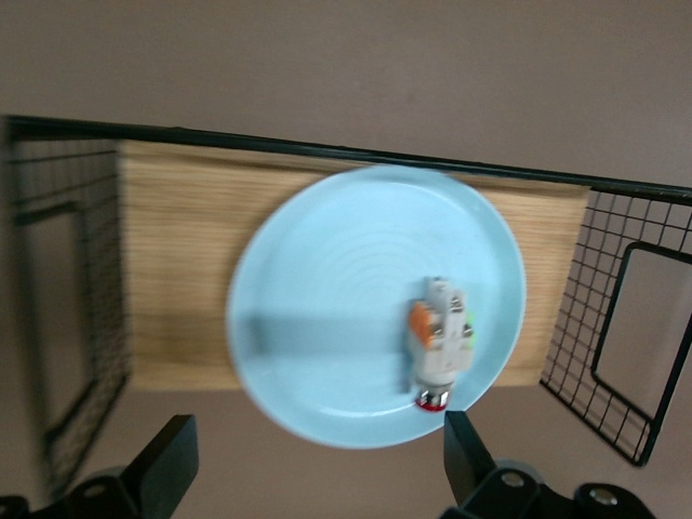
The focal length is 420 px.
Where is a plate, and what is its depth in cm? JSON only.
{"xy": [332, 270], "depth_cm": 26.3}
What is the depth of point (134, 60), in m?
0.343
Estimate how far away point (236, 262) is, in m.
0.249
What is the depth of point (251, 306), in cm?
24.6
